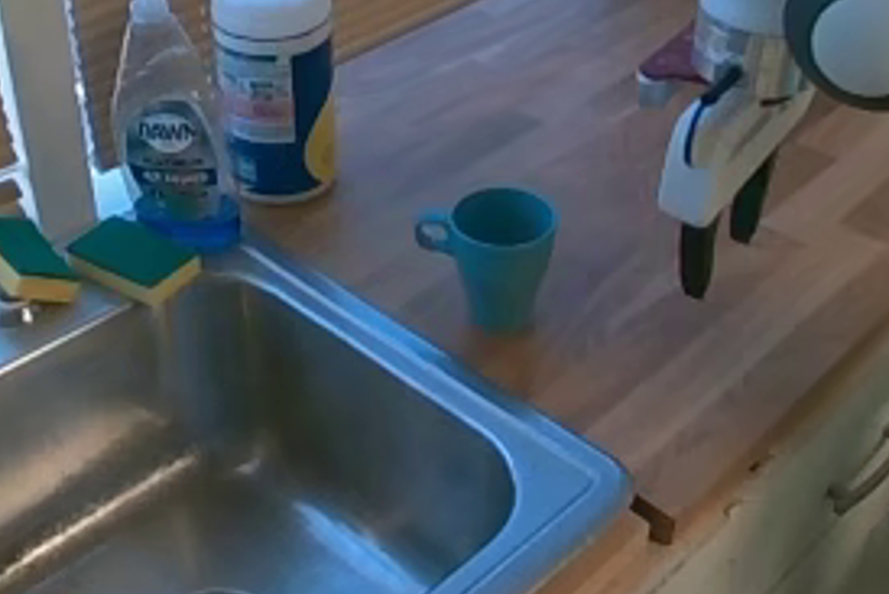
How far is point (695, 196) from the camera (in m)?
0.86
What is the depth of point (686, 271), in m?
0.96
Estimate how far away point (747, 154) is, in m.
0.91
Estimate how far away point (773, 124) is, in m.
0.93
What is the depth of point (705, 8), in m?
0.88
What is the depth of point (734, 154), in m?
0.88
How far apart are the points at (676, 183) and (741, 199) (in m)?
0.17
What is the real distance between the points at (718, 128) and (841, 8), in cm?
14.4
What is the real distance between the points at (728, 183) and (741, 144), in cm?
2.8
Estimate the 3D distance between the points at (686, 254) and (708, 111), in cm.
14.1
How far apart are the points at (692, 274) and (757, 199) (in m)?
0.09
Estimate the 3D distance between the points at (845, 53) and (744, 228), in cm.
31.7
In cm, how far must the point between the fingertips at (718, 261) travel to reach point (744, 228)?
4.0
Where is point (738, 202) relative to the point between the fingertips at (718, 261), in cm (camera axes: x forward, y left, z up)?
1.4, -1.9, 4.4
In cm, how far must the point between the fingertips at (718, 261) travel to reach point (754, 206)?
5.1
